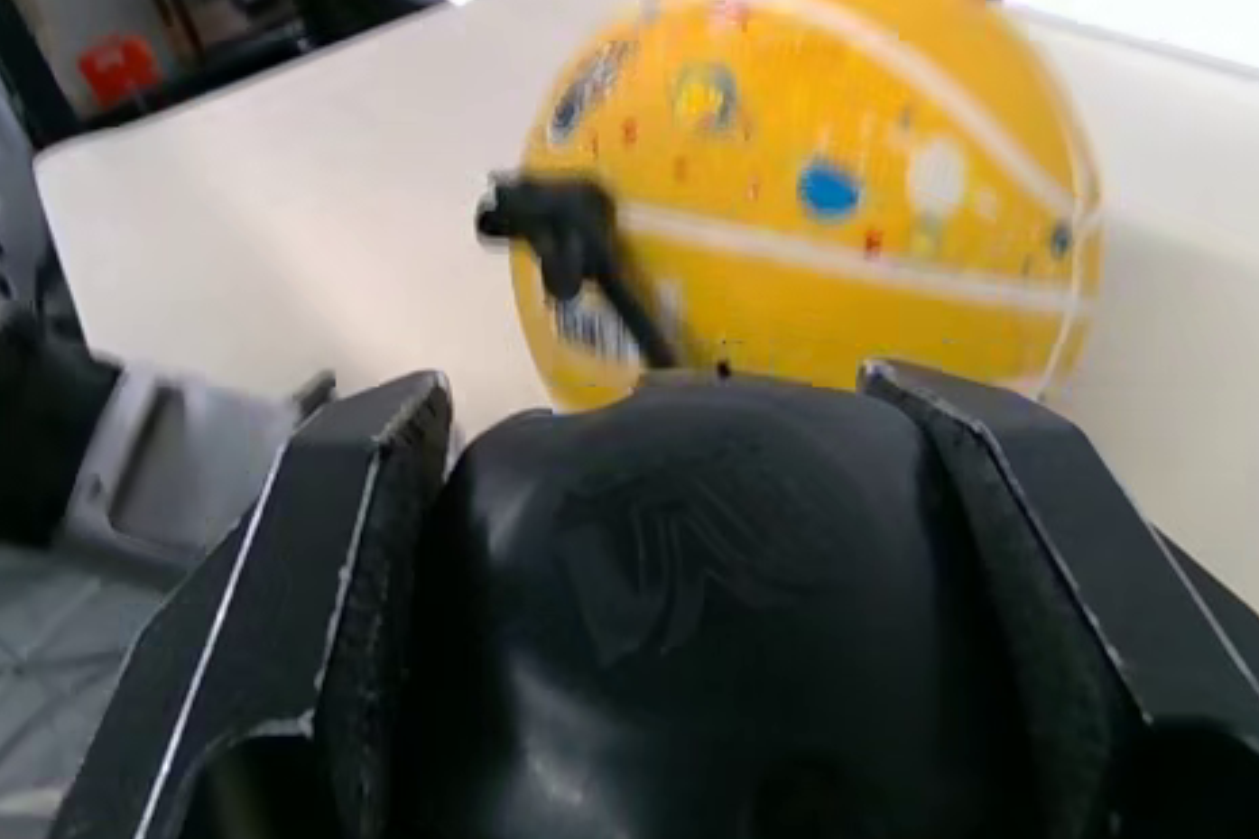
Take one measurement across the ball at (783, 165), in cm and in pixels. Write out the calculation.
Physical span ≈ 14.8 cm
Edges: (526, 153), (1094, 181)
Span in the image = sqrt((1094 - 526)^2 + (181 - 153)^2) = 569 px
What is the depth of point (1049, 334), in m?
0.27
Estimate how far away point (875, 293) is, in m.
0.25
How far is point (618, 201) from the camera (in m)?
0.26
